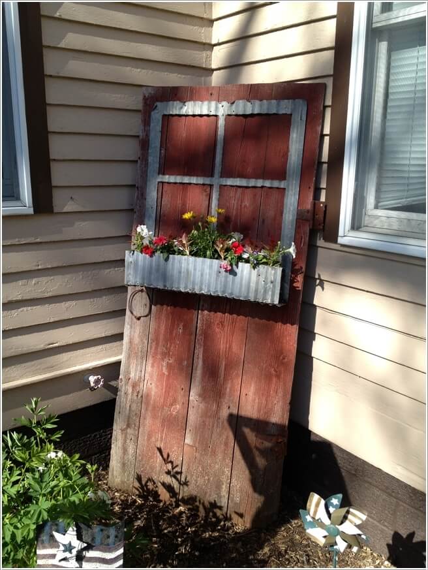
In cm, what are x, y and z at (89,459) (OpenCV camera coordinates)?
(-77, 108, 328)

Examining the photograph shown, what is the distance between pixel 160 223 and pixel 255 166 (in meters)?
0.64

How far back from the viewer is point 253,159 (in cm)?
275

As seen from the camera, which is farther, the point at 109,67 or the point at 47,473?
the point at 109,67

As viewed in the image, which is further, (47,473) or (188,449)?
(188,449)

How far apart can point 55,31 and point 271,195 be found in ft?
4.51

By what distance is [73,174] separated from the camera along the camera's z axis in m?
2.88

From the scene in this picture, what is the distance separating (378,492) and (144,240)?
174 cm

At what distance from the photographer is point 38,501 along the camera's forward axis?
7.69 feet

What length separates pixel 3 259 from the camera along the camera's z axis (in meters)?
2.71

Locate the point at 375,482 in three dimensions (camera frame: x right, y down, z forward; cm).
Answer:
(80, 97, 260)

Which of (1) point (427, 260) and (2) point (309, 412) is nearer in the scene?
(1) point (427, 260)

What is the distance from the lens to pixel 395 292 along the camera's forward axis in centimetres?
241

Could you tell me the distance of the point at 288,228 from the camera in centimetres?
266

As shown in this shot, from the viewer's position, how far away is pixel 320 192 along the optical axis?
106 inches

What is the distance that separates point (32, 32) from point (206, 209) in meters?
1.22

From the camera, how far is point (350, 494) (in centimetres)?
274

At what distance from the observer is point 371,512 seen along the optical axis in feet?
8.64

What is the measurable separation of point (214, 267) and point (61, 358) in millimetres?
1088

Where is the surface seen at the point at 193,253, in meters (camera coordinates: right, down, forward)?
(-0.11, -0.17, 2.73)

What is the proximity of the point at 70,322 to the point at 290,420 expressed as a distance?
4.51 ft
